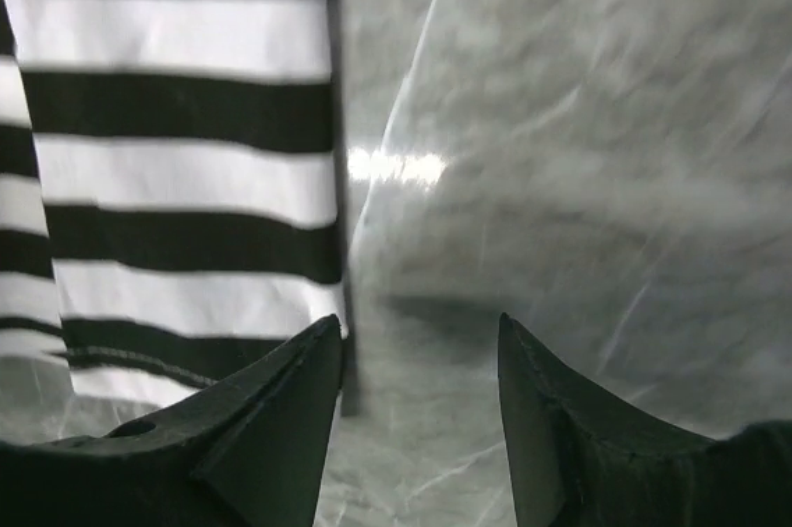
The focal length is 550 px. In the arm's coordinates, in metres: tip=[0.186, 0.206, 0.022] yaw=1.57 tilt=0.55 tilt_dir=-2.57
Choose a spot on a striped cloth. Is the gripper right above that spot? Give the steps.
Striped cloth: pixel (172, 71)
Going straight down, the gripper lands at: (431, 313)
Error right in the picture ≈ -0.072 m
Error up in the picture ≈ 0.065 m
Picture right, in the arm's axes = (cos(yaw), sin(yaw)) = (cos(1.57), sin(1.57)) = (0.001, 1.000)
Picture up, in the arm's axes = (-sin(yaw), cos(yaw)) = (-1.000, 0.001)
Move = error right × picture right + error up × picture up = -0.072 × (0.001, 1.000) + 0.065 × (-1.000, 0.001) = (-0.065, -0.072) m
Goal = tip + move = (0.186, 0.206) + (-0.065, -0.072) = (0.121, 0.134) m
Distance to move = √((-0.065)² + (-0.072)²) = 0.097 m
Lined up (within 0.02 m)? 0.097 ≥ 0.02, so no
